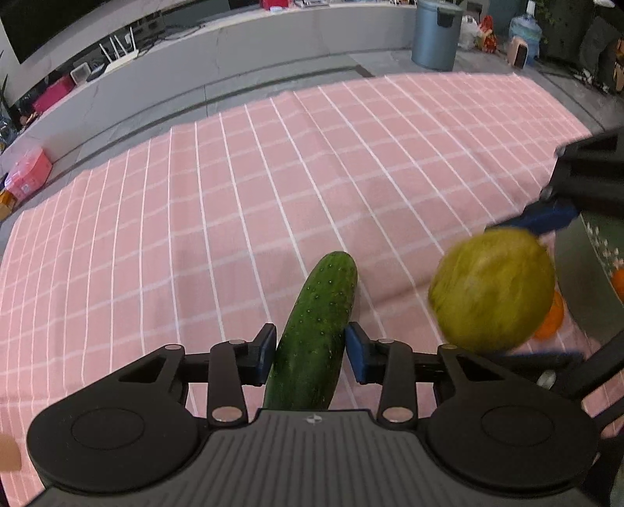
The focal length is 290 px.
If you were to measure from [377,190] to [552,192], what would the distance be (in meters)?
0.192

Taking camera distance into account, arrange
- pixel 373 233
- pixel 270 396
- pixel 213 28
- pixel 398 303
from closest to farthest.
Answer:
pixel 270 396
pixel 398 303
pixel 373 233
pixel 213 28

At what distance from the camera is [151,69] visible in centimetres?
104.8

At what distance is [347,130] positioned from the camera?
333 mm

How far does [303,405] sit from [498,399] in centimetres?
8.1

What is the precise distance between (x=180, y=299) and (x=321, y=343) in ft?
0.538

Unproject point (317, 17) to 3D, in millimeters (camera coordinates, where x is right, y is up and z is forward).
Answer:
(30, 1227, 1093)

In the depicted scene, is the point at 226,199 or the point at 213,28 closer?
the point at 226,199

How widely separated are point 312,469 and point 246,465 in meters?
0.013

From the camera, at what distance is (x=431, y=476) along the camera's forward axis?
0.042m

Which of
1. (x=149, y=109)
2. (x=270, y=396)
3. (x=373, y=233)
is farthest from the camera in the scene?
(x=149, y=109)

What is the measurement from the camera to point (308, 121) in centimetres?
34.8

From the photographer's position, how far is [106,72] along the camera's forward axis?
0.964 metres

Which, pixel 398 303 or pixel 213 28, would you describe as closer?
pixel 398 303

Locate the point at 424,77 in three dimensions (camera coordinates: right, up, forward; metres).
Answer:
(0.193, 0.314, 0.400)

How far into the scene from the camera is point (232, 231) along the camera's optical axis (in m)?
0.273

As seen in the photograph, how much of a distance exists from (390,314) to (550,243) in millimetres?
197

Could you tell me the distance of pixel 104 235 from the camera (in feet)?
0.952

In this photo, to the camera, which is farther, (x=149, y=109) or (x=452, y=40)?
(x=149, y=109)

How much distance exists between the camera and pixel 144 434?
1.92 inches

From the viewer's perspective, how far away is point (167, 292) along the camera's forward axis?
24.6cm

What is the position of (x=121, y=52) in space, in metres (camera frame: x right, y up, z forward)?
(-1.018, 1.118, 1.005)

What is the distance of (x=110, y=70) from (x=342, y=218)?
1553mm
